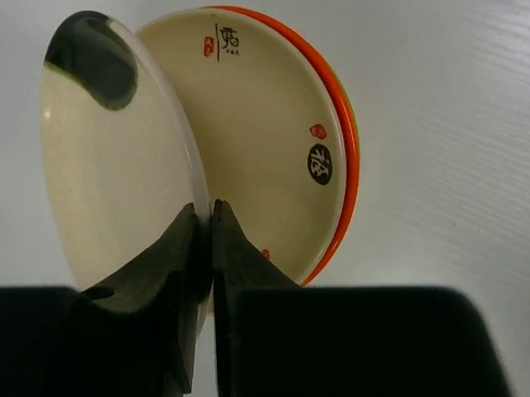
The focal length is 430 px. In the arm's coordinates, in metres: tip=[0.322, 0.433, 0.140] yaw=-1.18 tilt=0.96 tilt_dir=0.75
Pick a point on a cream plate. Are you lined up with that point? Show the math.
Cream plate: at (119, 164)
Where the gripper would land if it went straight down: (272, 195)
Offset right in the image ~ -0.059 m
Offset up in the image ~ 0.016 m
Image right, in the arm's axes = (cos(yaw), sin(yaw)) = (cos(-1.18), sin(-1.18)) = (0.381, -0.925)
Image up, in the arm's axes = (-sin(yaw), cos(yaw)) = (0.925, 0.381)
Move = offset right * image right + offset up * image up = -0.059 * (0.381, -0.925) + 0.016 * (0.925, 0.381) = (-0.008, 0.061) m
Target = tip + move = (0.322, 0.433) + (-0.008, 0.061) = (0.314, 0.494) m
Length of the move = sqrt((-0.008)**2 + 0.061**2) = 0.062 m
Lined up (within 0.02 m)? 0.062 >= 0.02, so no
